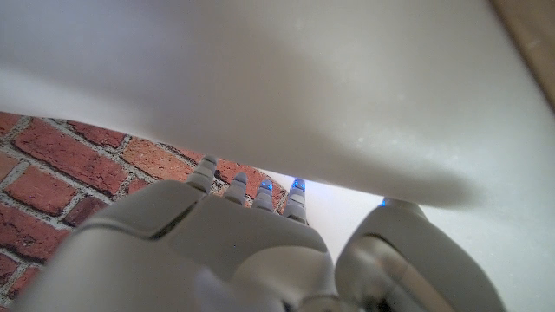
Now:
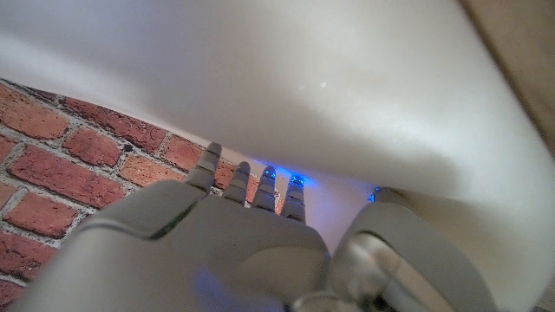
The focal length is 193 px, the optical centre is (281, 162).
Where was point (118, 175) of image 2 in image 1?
[120, 157]
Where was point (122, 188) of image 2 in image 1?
[124, 171]
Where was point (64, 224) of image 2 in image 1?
[62, 202]
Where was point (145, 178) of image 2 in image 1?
[147, 162]
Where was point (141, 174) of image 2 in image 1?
[144, 158]
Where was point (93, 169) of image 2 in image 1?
[96, 148]
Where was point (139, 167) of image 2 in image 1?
[142, 151]
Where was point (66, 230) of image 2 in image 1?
[64, 208]
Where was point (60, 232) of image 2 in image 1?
[57, 210]
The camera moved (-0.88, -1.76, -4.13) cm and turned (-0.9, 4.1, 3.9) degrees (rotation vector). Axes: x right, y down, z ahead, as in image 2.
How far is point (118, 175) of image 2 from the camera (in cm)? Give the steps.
In image 1: (120, 157)
Lens distortion: small
With the camera's turn undone = (120, 157) rotated by (0.9, -4.1, -3.9) degrees = (95, 166)
Shift in x = 95 - 118 = -23 px
Pixels from centre = 95 - 281 = -186 px
Depth = (focal length · move right - pixels from centre · move ahead) / shift = (193 · (-0.88) - (-186) · (-4.13)) / (-23) = (-169.84 - 768.18) / (-23) = -938.02 / (-23) = 40.8 cm
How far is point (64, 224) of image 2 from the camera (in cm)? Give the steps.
In image 1: (62, 202)
Lens distortion: small, but non-square pixels can throw off triangulation
Estimated depth ≈ 37.4 cm
